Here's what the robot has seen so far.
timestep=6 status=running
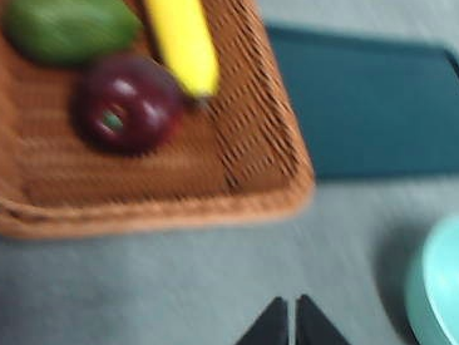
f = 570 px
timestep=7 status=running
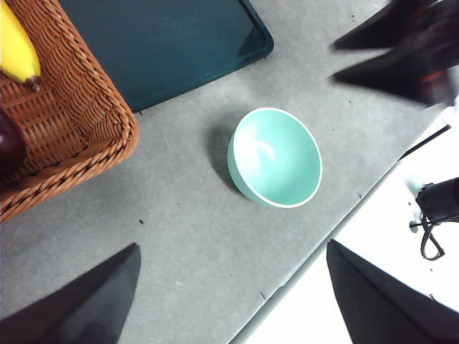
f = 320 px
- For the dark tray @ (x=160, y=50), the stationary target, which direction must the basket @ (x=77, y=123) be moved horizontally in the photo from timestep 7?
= right
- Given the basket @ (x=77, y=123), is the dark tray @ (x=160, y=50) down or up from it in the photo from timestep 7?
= up
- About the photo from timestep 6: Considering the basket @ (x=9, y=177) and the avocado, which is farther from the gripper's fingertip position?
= avocado
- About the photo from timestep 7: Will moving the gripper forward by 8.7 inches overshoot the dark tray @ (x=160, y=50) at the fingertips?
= no
